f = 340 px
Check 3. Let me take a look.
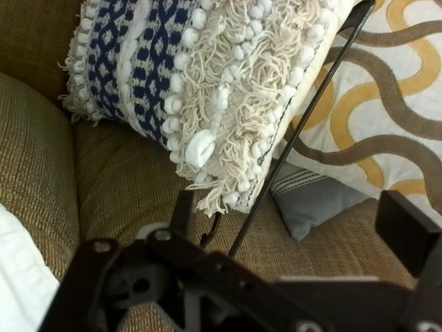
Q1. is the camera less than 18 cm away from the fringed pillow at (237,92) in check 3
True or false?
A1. false

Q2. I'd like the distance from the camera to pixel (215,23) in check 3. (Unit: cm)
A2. 29.1

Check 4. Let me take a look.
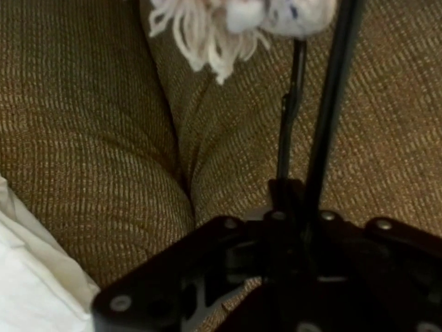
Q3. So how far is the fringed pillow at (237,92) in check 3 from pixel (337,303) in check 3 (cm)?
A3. 22.6

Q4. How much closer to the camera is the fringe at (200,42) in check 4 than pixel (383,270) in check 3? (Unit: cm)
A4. 45.7

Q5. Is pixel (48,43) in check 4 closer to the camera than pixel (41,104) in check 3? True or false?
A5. true

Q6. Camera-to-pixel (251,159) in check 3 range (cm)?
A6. 29.5

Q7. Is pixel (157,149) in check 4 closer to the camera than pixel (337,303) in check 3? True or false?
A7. false

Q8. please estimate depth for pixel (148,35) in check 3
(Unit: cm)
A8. 37.9

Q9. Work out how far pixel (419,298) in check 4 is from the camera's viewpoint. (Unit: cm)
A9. 7.7

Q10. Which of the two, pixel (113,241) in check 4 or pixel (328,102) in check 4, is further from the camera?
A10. pixel (113,241) in check 4

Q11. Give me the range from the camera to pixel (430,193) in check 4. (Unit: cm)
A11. 21.5

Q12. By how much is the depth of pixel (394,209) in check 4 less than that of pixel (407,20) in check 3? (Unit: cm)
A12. 20.2

